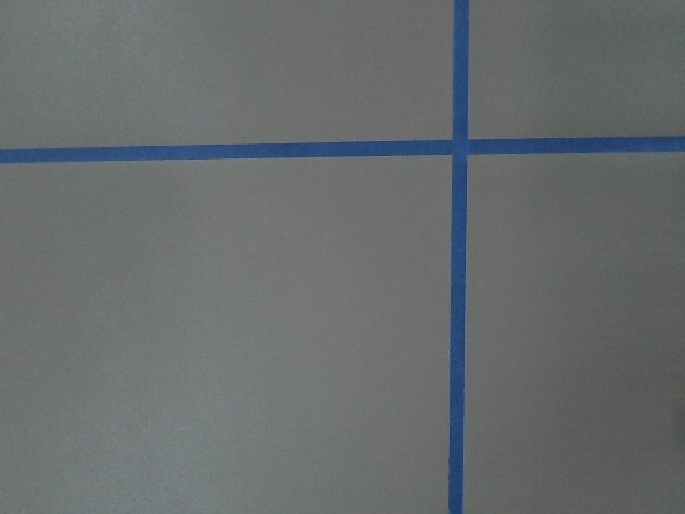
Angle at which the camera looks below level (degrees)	84
